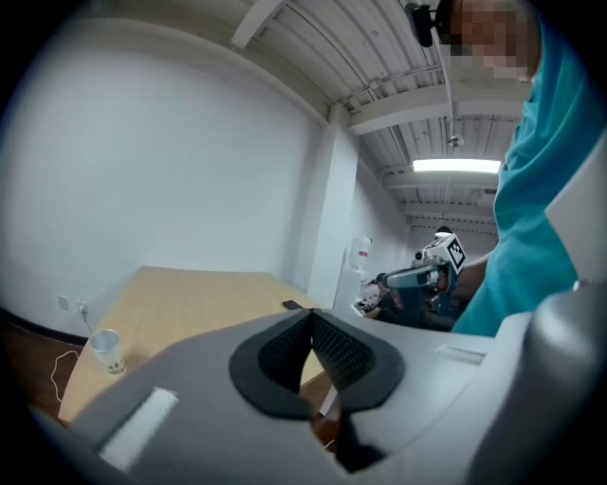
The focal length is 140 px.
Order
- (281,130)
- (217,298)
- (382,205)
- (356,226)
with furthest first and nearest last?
(382,205) → (356,226) → (281,130) → (217,298)

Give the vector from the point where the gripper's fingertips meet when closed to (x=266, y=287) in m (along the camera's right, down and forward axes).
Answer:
(-0.257, 0.251, 0.778)

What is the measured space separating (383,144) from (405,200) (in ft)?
8.10

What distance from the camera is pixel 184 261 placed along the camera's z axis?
2.656ft

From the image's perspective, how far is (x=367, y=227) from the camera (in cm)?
244.9

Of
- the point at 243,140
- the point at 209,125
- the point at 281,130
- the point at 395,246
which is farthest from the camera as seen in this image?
the point at 395,246

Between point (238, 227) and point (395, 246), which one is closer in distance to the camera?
point (238, 227)

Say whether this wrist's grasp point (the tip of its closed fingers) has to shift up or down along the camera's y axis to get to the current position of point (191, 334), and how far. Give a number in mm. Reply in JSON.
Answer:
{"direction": "down", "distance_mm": 241}

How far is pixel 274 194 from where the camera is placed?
1.24m

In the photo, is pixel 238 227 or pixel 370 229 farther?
pixel 370 229

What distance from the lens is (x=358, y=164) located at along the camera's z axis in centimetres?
204.6

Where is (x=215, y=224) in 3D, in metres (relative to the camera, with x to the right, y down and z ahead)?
(-0.652, -0.123, 0.940)

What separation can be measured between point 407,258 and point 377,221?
9.453ft

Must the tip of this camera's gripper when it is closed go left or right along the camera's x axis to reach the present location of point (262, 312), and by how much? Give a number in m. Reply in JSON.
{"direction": "left", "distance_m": 0.200}

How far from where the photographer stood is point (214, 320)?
1.436 ft

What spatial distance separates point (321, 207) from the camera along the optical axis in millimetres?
1335

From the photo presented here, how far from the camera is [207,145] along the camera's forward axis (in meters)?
0.79

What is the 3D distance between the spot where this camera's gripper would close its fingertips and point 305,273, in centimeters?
127.6

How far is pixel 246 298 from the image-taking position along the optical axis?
0.67m

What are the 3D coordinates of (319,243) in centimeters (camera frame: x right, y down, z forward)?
(13.1, 2.9, 134.6)

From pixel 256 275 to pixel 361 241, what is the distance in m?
1.32

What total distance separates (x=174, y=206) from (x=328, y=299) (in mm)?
1663

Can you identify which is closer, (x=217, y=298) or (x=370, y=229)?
(x=217, y=298)

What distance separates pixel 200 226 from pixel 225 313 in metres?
0.67

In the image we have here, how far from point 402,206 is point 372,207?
2.16 metres

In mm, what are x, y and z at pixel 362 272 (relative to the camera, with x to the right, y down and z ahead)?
(721, 397, 1700)

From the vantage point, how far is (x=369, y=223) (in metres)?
2.48
